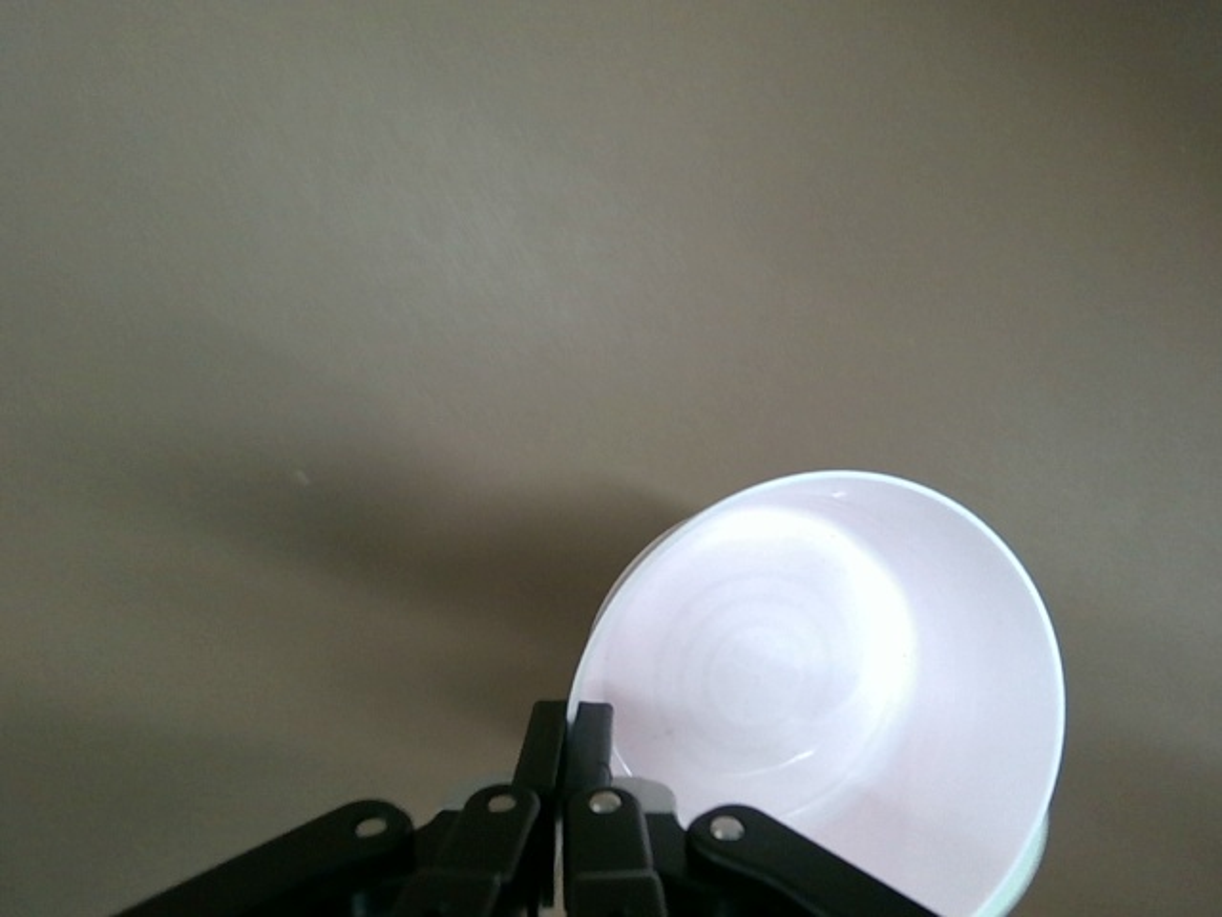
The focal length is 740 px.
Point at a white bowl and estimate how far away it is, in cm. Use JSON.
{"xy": [825, 654], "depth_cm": 20.9}
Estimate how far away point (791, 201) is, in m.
0.32
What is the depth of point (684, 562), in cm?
20.6
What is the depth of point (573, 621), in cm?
33.2
